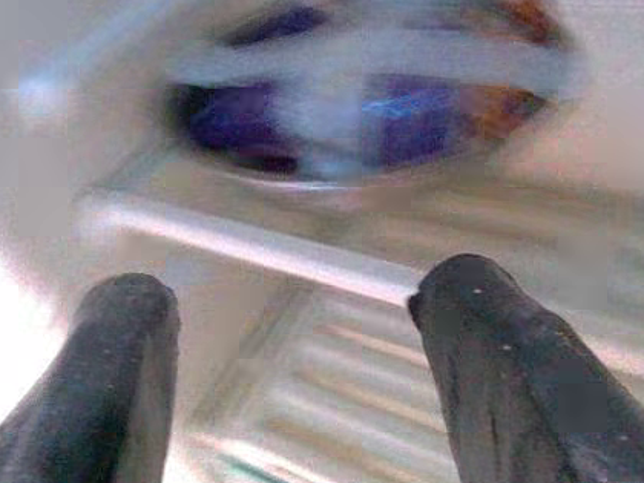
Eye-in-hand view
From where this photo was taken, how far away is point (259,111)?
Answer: about 9.0 inches
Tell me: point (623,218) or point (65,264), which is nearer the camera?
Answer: point (65,264)
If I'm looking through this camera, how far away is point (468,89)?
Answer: about 8.1 inches
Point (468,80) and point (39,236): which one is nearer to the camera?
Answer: point (468,80)
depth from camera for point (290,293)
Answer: about 16.5 inches
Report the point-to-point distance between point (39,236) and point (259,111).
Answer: about 4.2 inches
